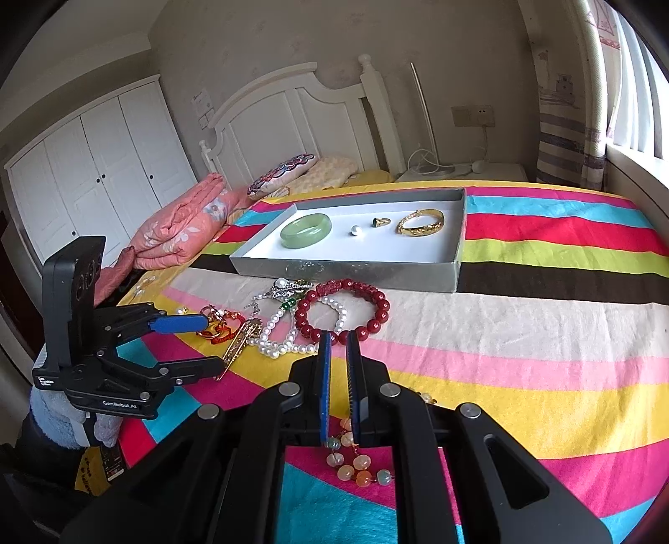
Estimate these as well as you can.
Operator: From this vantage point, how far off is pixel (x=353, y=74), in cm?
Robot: ~89.8 cm
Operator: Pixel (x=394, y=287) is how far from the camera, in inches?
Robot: ~9.1 in
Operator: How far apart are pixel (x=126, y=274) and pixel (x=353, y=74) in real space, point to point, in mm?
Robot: ~1548 mm
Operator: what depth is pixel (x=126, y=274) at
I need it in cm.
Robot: ~108.8 cm
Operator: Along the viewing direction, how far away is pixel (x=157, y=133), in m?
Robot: ~1.650 m
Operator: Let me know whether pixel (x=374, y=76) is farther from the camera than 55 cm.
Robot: yes
